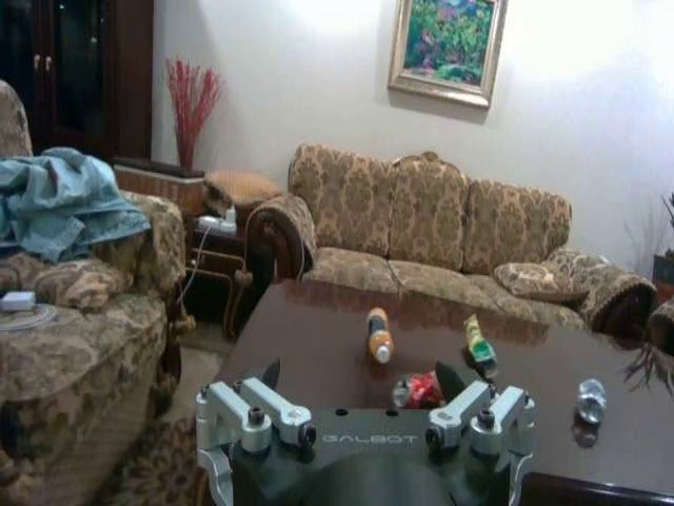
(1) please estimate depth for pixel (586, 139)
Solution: 2.58 m.
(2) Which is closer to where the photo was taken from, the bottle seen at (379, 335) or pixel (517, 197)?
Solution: The bottle seen at (379, 335).
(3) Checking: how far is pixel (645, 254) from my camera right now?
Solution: 2.70 m.
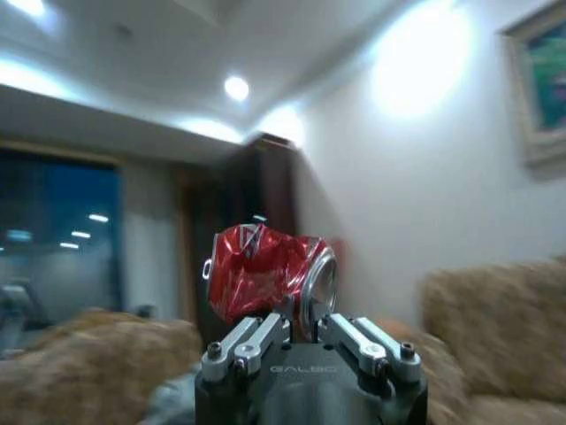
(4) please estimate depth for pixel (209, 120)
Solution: 2.82 m.
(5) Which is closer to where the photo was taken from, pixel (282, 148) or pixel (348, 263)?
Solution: Pixel (348, 263).
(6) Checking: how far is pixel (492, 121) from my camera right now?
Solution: 1.60 m.
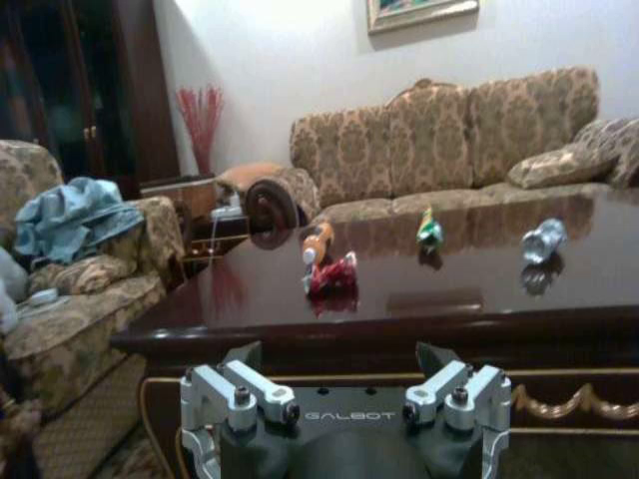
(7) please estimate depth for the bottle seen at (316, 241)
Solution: 0.87 m.
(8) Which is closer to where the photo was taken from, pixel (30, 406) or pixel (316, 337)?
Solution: Pixel (316, 337).
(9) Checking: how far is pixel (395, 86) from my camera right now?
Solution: 2.45 m.
